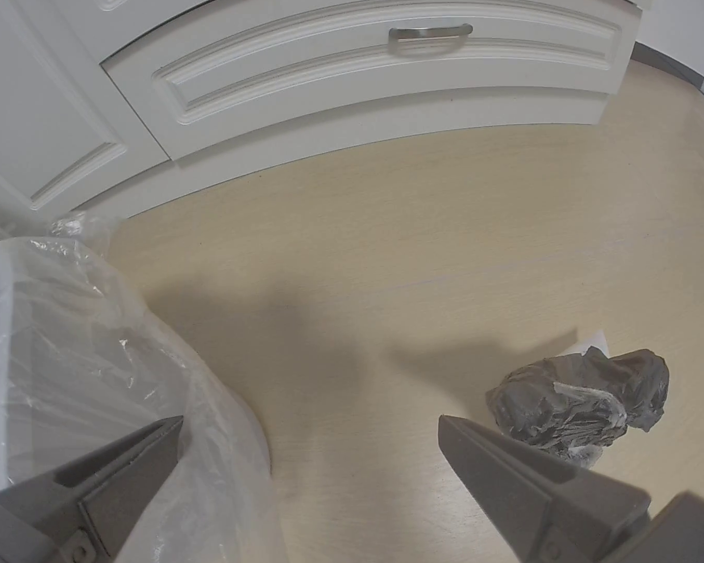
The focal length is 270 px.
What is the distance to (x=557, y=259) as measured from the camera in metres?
0.291

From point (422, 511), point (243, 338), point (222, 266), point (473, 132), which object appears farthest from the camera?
point (473, 132)

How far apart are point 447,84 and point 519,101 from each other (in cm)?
14.4

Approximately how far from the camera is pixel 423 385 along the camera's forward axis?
24.8 cm

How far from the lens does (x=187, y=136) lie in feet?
1.047

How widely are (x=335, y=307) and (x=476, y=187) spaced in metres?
0.255

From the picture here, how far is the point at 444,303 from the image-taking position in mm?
284

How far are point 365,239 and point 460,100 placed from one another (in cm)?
27.4

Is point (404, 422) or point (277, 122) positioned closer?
point (404, 422)

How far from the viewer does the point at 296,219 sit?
14.16 inches

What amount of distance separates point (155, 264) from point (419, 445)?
438 mm

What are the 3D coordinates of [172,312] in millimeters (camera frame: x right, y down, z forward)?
(-243, 43, 315)

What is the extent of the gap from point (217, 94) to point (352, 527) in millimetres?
513

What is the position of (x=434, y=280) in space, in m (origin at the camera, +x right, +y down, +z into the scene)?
(0.092, -0.001, 0.297)

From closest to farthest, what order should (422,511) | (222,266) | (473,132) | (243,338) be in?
(422,511) < (243,338) < (222,266) < (473,132)

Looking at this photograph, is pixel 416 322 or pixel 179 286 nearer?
pixel 416 322

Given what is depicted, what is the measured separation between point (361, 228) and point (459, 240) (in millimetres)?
120

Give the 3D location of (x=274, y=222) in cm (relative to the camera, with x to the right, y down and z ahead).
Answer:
(-10.7, -8.5, 36.4)

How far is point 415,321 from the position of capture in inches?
10.96

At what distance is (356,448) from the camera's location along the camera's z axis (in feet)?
0.744

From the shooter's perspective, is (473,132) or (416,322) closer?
(416,322)

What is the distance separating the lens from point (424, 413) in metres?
0.236

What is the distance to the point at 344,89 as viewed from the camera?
0.318 meters
